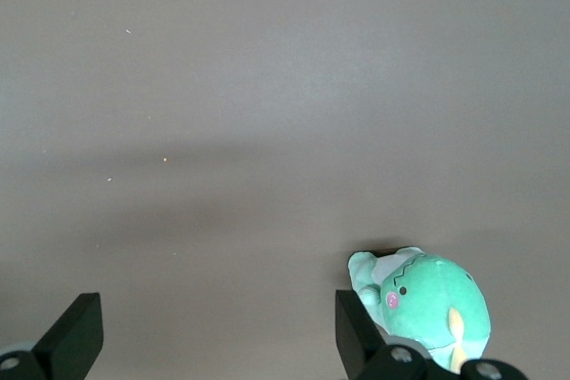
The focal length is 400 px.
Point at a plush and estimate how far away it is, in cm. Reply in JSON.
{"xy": [423, 298], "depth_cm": 38.7}
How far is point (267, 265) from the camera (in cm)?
55.6
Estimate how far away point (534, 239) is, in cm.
54.2
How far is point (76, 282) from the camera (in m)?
0.566
